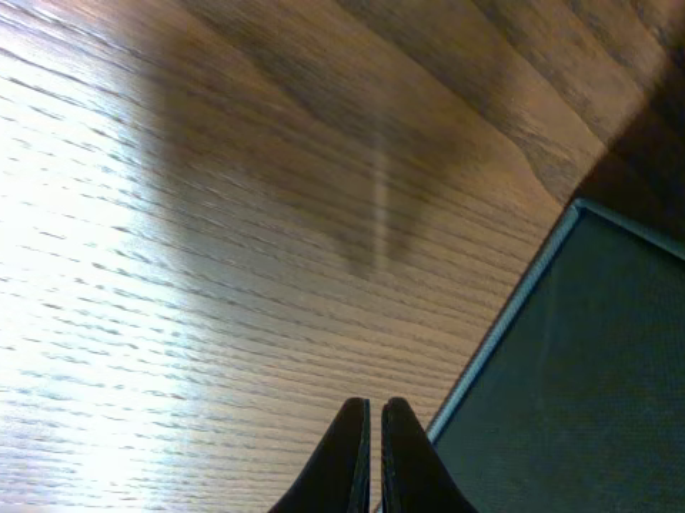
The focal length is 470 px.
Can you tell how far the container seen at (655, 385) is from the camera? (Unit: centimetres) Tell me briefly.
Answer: The container seen at (655, 385) lies at roughly 9.8 cm from the camera.
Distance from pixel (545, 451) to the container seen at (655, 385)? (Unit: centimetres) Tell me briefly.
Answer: The estimated distance from pixel (545, 451) to the container seen at (655, 385) is 3.5 cm.
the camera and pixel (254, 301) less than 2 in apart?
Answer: No
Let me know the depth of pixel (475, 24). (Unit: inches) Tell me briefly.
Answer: From the viewpoint of this photo, pixel (475, 24) is 3.7 in away.
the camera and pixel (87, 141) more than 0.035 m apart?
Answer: Yes
